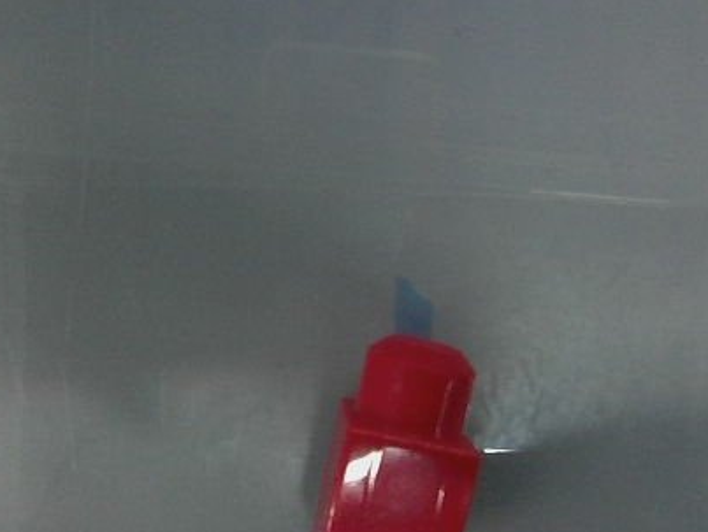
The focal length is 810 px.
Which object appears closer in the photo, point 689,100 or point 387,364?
point 387,364

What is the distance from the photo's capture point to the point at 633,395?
21.7 centimetres

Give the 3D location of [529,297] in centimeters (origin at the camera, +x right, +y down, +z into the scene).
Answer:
(4.6, 0.8, 21.4)

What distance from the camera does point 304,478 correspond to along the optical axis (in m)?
0.214

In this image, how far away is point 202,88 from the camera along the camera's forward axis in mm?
204

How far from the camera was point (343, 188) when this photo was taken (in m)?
0.208

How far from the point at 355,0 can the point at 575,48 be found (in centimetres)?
5.7

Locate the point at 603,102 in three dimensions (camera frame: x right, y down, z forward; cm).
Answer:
(6.4, -4.2, 21.1)

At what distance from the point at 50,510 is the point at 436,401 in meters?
0.107

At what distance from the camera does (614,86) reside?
211 millimetres

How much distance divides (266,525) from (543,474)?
0.249 feet

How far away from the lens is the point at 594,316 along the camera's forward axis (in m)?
0.215

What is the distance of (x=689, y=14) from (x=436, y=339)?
0.345 feet

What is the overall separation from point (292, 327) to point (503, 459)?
6.7 cm

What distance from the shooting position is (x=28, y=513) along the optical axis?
21.0cm

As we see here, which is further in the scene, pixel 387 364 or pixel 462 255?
pixel 462 255

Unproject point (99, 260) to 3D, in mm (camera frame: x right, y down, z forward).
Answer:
(-65, -1, 206)

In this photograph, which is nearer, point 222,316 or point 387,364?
point 387,364

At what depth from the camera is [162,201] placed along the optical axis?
206 mm

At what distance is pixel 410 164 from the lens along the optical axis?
209 millimetres

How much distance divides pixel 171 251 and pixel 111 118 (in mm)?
36
